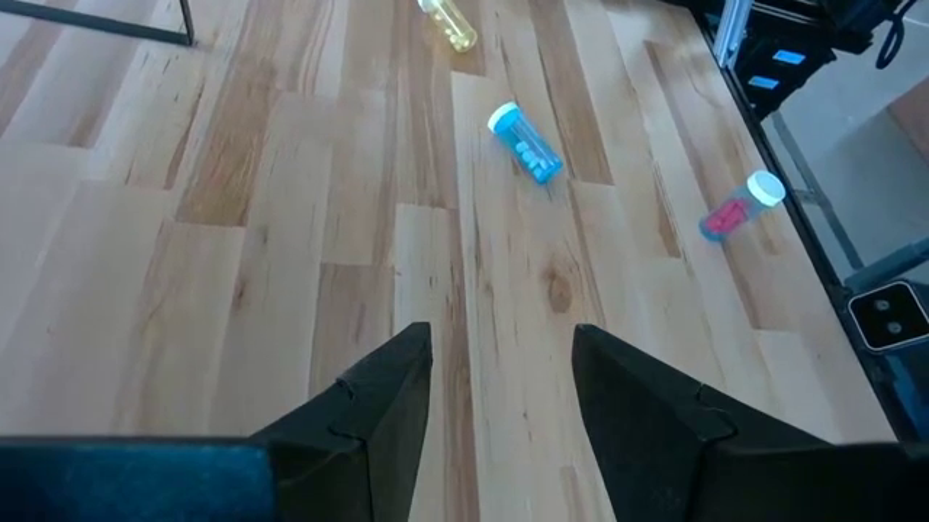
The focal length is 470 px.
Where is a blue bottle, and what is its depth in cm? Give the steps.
Position in the image: (508, 122)
Opposite edges: (497, 109), (552, 174)
Apparent span = √((552 − 497)² + (174 − 109)²) = 85 px
Real span ≈ 6.5 cm
Distance from the camera = focal length × real span ÷ apparent span = 470 × 6.5 ÷ 85 = 35.9 cm
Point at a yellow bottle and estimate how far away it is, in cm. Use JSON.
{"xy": [466, 38], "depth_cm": 41.3}
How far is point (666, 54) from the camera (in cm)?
51.1
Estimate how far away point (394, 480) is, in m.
0.071
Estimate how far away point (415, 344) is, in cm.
9.2
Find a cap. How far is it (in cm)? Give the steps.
Position in the image: (765, 187)
Opposite edges: (752, 174), (779, 201)
Apparent span = √((779 − 752)² + (201 − 174)²) = 38 px
Real span ≈ 2.6 cm
Distance from the camera = focal length × real span ÷ apparent span = 470 × 2.6 ÷ 38 = 32.2 cm
